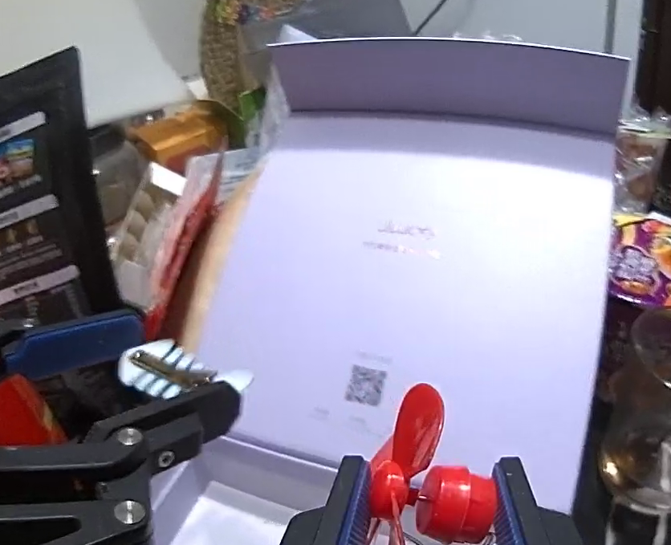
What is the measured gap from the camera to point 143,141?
47.1 cm

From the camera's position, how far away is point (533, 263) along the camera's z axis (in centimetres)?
24.1

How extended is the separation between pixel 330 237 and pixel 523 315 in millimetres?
118

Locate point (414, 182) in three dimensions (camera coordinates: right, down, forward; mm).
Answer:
(45, -53, 284)

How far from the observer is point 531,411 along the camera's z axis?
21.3 cm

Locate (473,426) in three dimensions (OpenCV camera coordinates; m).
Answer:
(0.065, 0.073, 0.219)

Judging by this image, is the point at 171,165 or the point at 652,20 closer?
the point at 171,165

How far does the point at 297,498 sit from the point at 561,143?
10.28 inches

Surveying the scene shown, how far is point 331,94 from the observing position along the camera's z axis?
1.059 ft

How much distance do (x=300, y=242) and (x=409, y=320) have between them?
0.08 meters

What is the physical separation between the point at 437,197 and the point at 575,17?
619 mm

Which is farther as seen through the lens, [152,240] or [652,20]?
[652,20]

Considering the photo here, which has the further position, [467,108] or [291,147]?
[291,147]

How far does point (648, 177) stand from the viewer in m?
0.52

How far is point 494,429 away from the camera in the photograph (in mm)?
215

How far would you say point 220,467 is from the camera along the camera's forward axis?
0.28 meters

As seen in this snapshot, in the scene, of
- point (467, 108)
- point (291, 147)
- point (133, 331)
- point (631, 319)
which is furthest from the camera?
point (291, 147)

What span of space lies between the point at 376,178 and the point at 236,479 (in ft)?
0.66

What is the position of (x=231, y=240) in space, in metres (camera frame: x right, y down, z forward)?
(-0.068, -0.022, 0.320)

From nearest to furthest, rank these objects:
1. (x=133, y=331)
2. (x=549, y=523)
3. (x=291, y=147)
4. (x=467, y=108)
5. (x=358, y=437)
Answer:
(x=549, y=523) < (x=133, y=331) < (x=358, y=437) < (x=467, y=108) < (x=291, y=147)

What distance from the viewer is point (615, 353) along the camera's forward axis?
0.28 metres

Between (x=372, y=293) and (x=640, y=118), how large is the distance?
0.48 m

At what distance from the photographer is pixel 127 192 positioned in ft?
1.44
